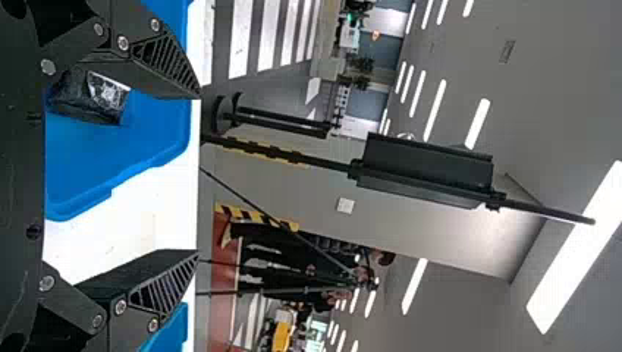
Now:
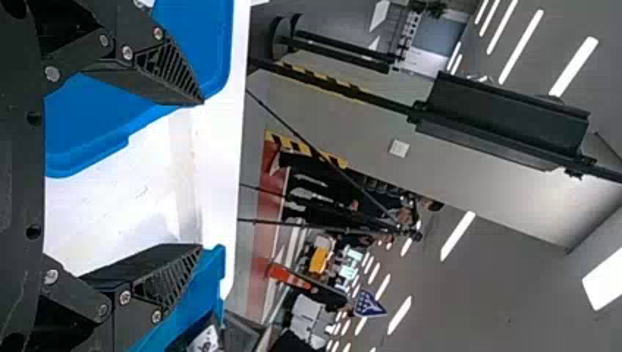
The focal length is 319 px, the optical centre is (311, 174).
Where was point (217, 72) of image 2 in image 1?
[179, 138]
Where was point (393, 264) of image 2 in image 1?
[359, 328]
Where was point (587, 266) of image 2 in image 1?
[526, 294]
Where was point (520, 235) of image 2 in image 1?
[467, 275]
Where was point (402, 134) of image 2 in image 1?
[346, 191]
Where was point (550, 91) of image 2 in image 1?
[465, 143]
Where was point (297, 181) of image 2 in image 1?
[250, 251]
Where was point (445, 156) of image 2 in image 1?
[387, 207]
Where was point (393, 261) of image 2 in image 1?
[359, 325]
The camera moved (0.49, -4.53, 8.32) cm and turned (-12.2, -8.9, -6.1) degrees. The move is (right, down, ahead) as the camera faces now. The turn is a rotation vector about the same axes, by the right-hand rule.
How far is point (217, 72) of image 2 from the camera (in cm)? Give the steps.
In image 1: (179, 138)
Lens distortion: small
Without the rotation = (179, 138) rotated by (12.2, 8.9, 6.1) degrees = (237, 59)
Disparity in x = 237 − 217 = 20 px
Pixels from centre = 237 − 311 = -74 px
Depth = (focal length × move right − pixels from centre × move ahead) ÷ disparity = (319 × 0.49 − (-74) × 8.32) ÷ 20 = (156.31 − (-615.68)) ÷ 20 = 771.99 ÷ 20 = 38.6 cm
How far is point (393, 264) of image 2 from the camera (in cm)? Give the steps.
In image 1: (359, 328)
Lens distortion: small
Without the rotation = (359, 328) rotated by (12.2, 8.9, 6.1) degrees = (393, 261)
Disparity in y = 261 − 264 = -3 px, too small to triangulate
Depth by eye ≈ 760.5 cm
